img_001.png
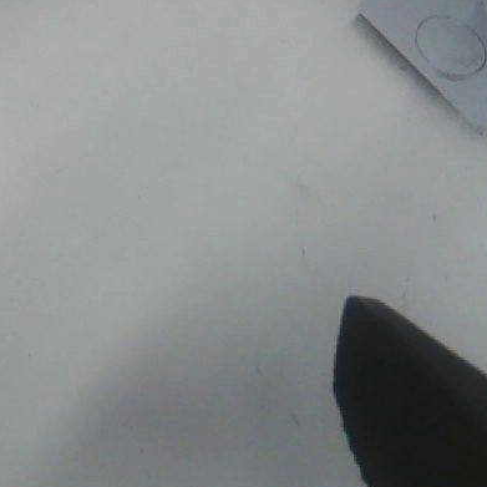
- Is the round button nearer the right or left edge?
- right
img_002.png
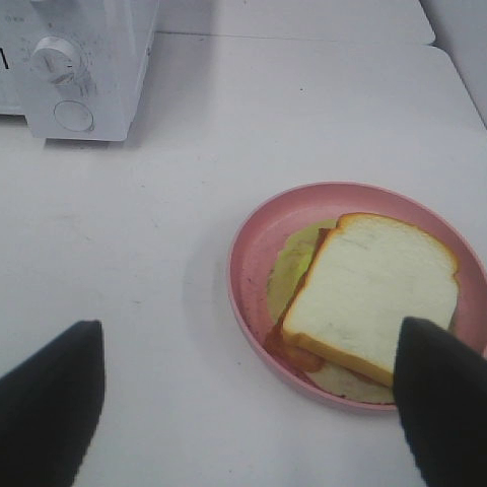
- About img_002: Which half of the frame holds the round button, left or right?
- left
